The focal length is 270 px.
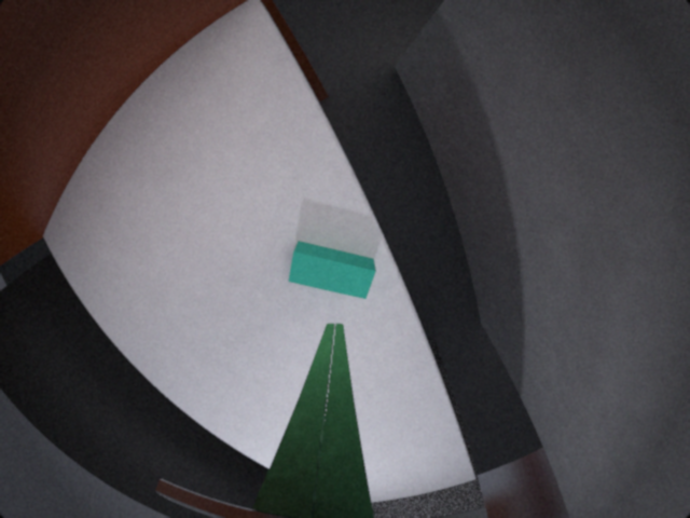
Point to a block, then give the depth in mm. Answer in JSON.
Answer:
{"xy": [331, 270], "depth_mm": 247}

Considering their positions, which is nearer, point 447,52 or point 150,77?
point 150,77

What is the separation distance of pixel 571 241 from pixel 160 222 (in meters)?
0.593

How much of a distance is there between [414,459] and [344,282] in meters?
0.569

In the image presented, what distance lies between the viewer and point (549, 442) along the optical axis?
58.0 cm

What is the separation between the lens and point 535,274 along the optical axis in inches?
20.24

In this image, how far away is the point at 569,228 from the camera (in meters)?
0.323

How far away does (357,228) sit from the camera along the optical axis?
255 millimetres

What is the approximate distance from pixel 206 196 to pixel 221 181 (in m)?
0.024

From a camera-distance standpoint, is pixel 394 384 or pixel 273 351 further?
pixel 394 384

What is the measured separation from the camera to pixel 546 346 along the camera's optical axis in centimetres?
54.3

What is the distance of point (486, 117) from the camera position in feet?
1.439

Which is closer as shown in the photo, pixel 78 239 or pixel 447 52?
pixel 78 239

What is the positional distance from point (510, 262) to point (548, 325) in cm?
21.3

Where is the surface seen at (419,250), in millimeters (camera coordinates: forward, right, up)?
(1169, 338, 36)

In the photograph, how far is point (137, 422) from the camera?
44.7cm

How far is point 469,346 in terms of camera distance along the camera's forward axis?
1.448m

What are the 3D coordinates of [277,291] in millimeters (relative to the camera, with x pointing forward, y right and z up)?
(290, -75, -37)
